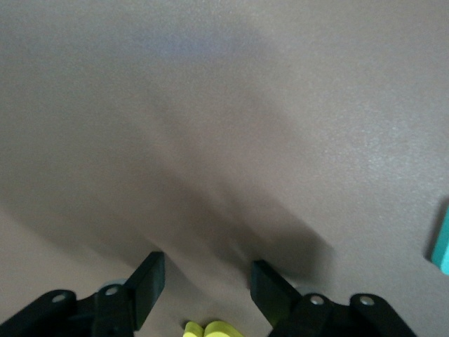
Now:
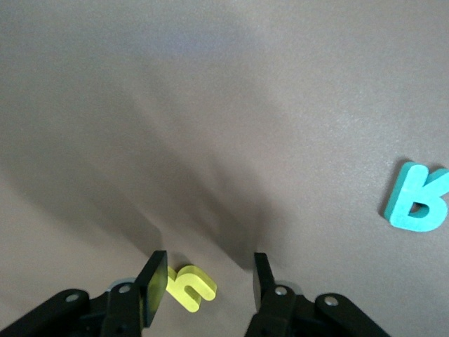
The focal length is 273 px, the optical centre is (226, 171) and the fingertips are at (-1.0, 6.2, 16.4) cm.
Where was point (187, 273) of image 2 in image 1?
[216, 331]
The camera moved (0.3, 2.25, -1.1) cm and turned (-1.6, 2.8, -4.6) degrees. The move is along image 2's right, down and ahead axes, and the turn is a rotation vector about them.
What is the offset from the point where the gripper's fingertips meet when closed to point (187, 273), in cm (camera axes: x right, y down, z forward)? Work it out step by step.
In image 1: (216, 331)
Lens distortion: small
Corrected for the turn = (216, 331) rotated by (1.6, -2.8, 4.6) degrees = (191, 320)
Shift in y = 320 - 273 = 47 px
Pixels from centre = 320 - 171 = 149 px
Depth = (focal length × move down - pixels from centre × move ahead) / shift = (273 × 2.25 - 149 × (-1.1)) / 47 = (614.25 - (-163.9)) / 47 = 778.15 / 47 = 16.6 cm
Right of the camera = (x - centre x) × depth / focal length = (187 - 226) × 16.6 / 273 = -2.4 cm
Down from the camera = (y - centre y) × depth / focal length = (273 - 171) × 16.6 / 273 = 6.2 cm
Offset = (right, down, depth) - fingertips = (-2.4, 6.2, 16.6) - (-1.0, 6.2, 16.4) = (-1.4, 0.0, 0.2) cm
Between the fingers? yes
